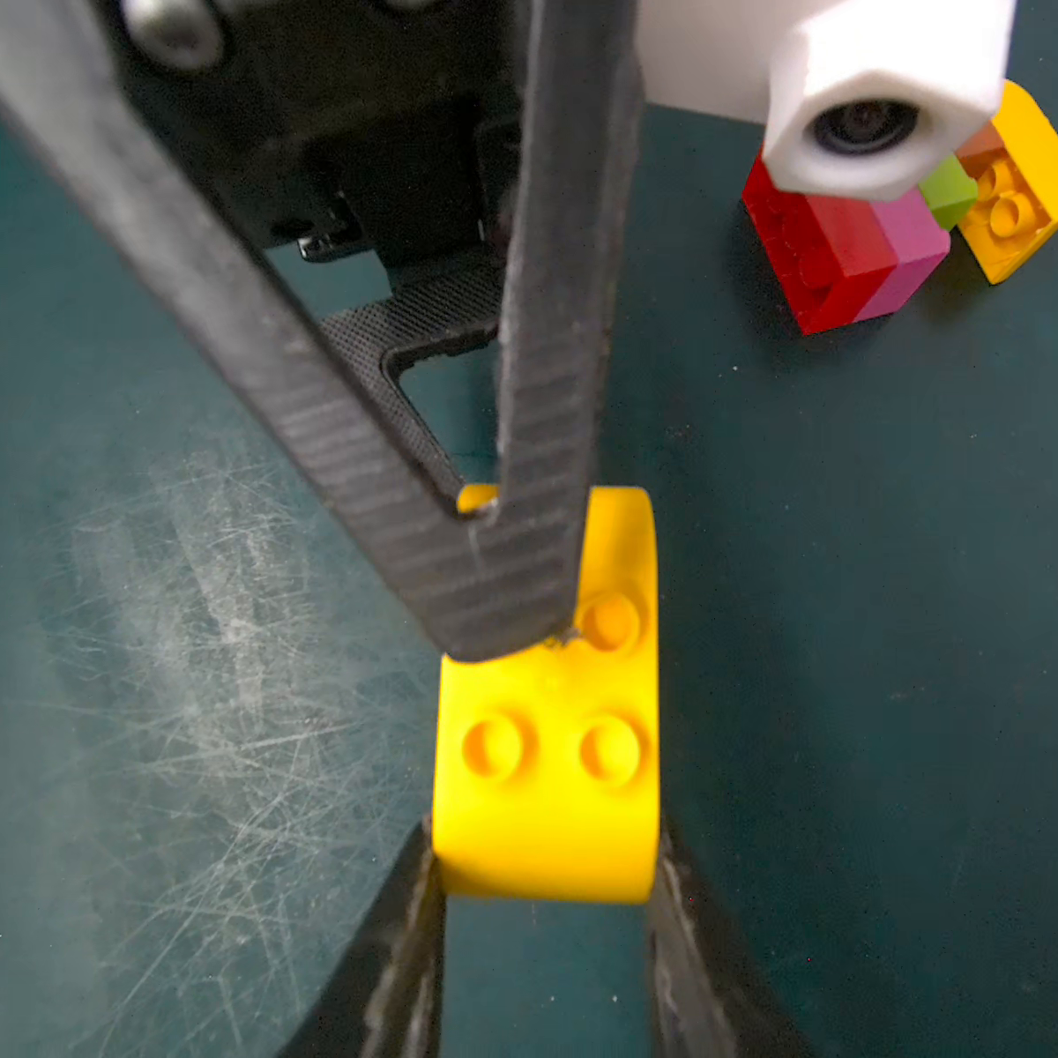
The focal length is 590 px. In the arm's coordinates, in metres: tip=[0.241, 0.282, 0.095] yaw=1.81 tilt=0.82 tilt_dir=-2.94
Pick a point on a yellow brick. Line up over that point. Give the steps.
Yellow brick: pixel (547, 718)
Spot straight below the gripper: (528, 860)
Error right in the picture ≈ 0.002 m
Error up in the picture ≈ 0.020 m
Picture right, in the arm's axes = (cos(yaw), sin(yaw)) = (cos(1.81), sin(1.81)) = (-0.237, 0.972)
Picture up, in the arm's axes = (-sin(yaw), cos(yaw)) = (-0.972, -0.237)
Move = error right × picture right + error up × picture up = 0.002 × (-0.237, 0.972) + 0.020 × (-0.972, -0.237) = (-0.020, -0.003) m
Goal = tip + move = (0.241, 0.282) + (-0.020, -0.003) = (0.221, 0.279) m
Length of the move = √((-0.020)² + (-0.003)²) = 0.02022 m
Already lined up (within 0.02 m)? 0.02022 ≥ 0.02, so no
